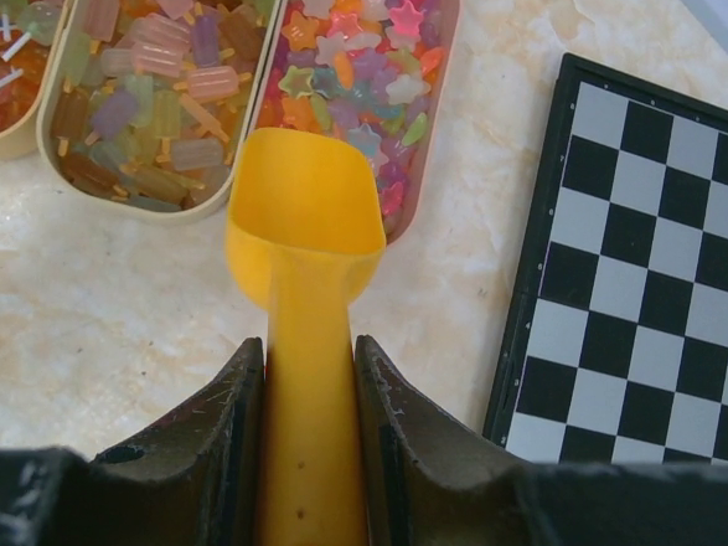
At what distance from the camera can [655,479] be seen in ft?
0.115

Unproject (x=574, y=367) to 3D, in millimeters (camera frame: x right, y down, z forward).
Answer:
(130, 59, 342)

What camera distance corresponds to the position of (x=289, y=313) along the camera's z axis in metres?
0.131

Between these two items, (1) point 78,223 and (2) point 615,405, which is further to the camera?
(2) point 615,405

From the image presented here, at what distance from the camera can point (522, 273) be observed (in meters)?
0.341

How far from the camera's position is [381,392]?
3.98 inches

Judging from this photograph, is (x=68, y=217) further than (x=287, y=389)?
Yes

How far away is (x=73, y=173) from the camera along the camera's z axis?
0.867 ft

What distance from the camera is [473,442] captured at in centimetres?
8.1

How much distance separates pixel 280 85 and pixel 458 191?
0.430 feet

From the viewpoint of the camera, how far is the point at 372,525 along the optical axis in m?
0.095

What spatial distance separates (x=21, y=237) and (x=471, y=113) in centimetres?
28.6

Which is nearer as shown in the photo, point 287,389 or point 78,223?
point 287,389

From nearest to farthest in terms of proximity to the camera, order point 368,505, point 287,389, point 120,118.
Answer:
1. point 368,505
2. point 287,389
3. point 120,118

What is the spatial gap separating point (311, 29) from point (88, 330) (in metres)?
0.215

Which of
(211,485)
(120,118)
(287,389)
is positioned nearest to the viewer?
(211,485)

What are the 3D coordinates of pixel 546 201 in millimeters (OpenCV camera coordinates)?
(114, -45, 343)

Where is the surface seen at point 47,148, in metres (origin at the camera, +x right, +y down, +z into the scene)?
(-0.159, -0.063, 0.258)

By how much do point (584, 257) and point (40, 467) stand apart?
354 millimetres

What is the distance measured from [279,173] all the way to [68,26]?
0.179 metres

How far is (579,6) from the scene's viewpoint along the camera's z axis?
38.2cm

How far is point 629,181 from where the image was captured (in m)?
0.358

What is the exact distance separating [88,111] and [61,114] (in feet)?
0.045
